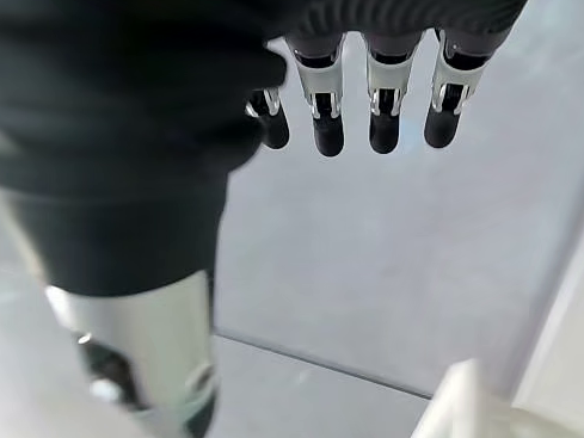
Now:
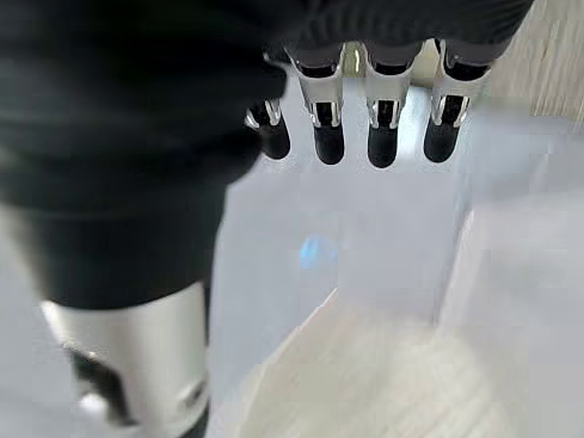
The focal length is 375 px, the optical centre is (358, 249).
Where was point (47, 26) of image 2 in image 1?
on the gripper
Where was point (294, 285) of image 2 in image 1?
[378, 197]
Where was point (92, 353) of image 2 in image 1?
on the gripper
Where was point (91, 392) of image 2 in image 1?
on the gripper
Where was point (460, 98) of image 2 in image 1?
on the gripper
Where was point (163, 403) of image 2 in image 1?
on the gripper
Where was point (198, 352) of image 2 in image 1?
on the gripper
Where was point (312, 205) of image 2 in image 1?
hidden
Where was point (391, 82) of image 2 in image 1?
moved
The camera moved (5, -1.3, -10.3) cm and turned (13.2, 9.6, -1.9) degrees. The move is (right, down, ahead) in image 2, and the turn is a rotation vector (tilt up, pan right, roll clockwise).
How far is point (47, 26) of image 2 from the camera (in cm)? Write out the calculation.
In image 1: it moves with the camera, so can't triangulate
Estimated depth ≈ 4.3 cm
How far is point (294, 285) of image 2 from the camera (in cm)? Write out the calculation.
In image 1: (378, 197)
Lens distortion: small
Corrected for the turn = (378, 197) rotated by (-13.2, -9.6, 1.9) degrees = (315, 284)
Parallax in x = 315 - 294 = 21 px
Pixels from centre = 315 - 358 = -43 px
Depth = (focal length * move right - pixels from centre * move ahead) / parallax = (375 * 5 - (-43) * (-10.3)) / 21 = (1875 - 442.9) / 21 = 1432.1 / 21 = 68.2 cm
